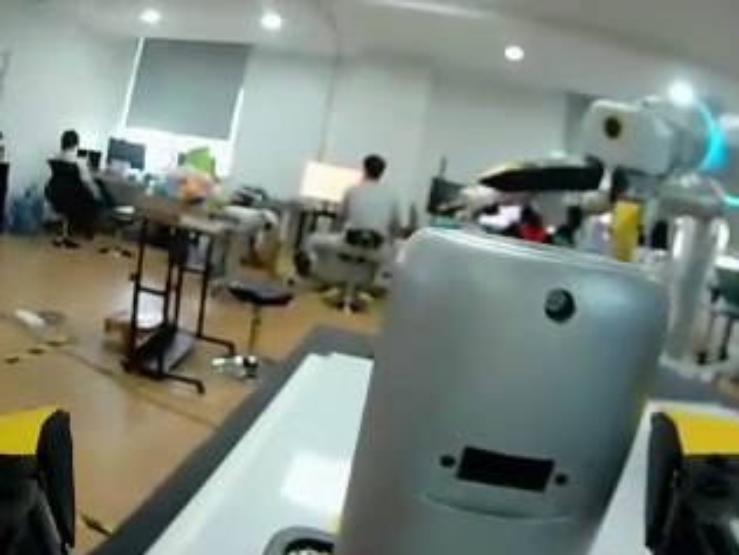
From the viewpoint of this photo, the probe near (492, 467) is 0.2 feet away.
Comparing how far the spot at (157, 188) and the spot at (599, 50) are from the camera, the farther is the spot at (599, 50).
The depth of the spot at (489, 80) is 14.8 feet.
From where the picture was taken, the spot at (698, 141) is about 1.5 feet away.
Of the two, the spot at (340, 64) and the spot at (604, 357), the one nearest the camera is the spot at (604, 357).
The depth of the spot at (68, 530) is 0.2 feet.
Straight-line distance, the spot at (599, 50) to the probe near (492, 467): 14.7 feet.
